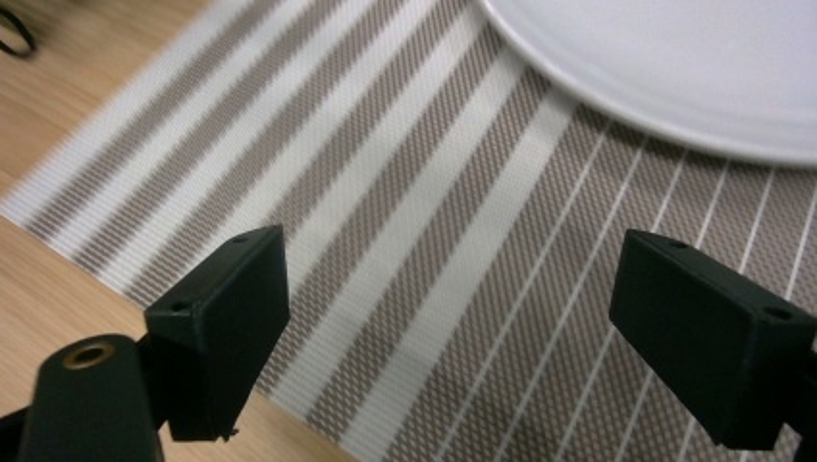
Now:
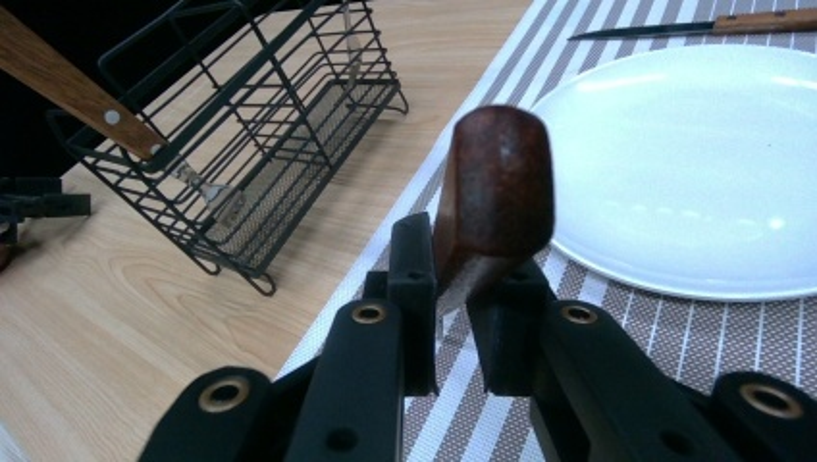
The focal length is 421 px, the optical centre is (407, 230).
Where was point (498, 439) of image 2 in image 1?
[367, 320]
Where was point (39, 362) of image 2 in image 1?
out of view
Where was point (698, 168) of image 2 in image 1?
out of view
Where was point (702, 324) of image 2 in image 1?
[688, 190]
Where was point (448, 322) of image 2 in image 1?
[320, 138]
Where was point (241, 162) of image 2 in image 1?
out of view
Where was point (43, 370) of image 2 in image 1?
out of view
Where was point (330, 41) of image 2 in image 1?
out of view
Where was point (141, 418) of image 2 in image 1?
out of view
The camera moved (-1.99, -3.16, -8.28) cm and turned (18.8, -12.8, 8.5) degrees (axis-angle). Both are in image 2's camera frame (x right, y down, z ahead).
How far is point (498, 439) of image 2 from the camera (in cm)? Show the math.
Match in image 1: (367, 320)
Lens distortion: small
Corrected for the turn = (367, 320) rotated by (-18.8, 12.8, -8.5) degrees = (490, 482)
Parallax in y = 482 - 439 = 43 px
Pixels from centre = 482 - 230 = 252 px
Depth = (focal length * move down - pixels from centre * move ahead) / parallax = (421 * (-3.16) - 252 * (-8.28)) / 43 = (-1330.36 - (-2086.56)) / 43 = 756.2 / 43 = 17.6 cm
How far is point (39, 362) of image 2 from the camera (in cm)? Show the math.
Match in image 1: out of view, so can't triangulate
Depth ≈ 31.9 cm
